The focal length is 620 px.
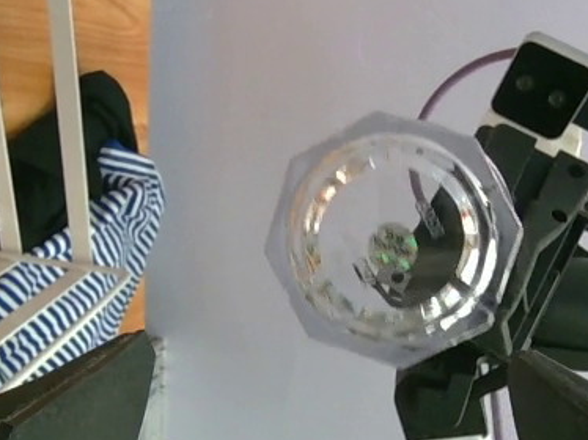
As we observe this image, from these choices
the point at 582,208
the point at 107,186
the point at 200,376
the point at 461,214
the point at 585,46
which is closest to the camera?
the point at 461,214

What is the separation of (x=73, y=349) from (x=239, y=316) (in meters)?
0.330

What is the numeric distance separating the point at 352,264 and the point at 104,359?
6.7cm

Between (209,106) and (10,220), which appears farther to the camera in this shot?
(209,106)

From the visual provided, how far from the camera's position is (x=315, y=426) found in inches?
33.84

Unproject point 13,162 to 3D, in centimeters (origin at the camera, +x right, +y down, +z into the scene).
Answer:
(-20.9, -4.2, 47.6)

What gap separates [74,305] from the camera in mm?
532

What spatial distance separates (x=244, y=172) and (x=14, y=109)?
13.60 inches

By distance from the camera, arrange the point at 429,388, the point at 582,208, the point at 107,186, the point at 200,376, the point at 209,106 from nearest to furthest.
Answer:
the point at 582,208, the point at 429,388, the point at 107,186, the point at 209,106, the point at 200,376

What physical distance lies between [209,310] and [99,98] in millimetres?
382

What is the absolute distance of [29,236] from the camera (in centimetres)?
47.8

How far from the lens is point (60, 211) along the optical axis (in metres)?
0.506

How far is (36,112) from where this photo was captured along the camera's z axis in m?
0.529

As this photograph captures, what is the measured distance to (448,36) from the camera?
0.733 m

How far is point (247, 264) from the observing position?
83.1cm

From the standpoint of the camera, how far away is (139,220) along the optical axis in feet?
1.946

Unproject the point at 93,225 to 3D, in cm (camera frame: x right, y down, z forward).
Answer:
(-16.5, 0.6, 51.9)

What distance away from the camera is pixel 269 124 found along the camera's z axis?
79.1cm

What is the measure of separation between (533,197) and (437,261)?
145mm

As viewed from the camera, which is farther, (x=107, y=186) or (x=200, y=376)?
(x=200, y=376)

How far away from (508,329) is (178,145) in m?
0.612

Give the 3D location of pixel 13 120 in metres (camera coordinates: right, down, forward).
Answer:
(-0.218, -0.077, 0.499)
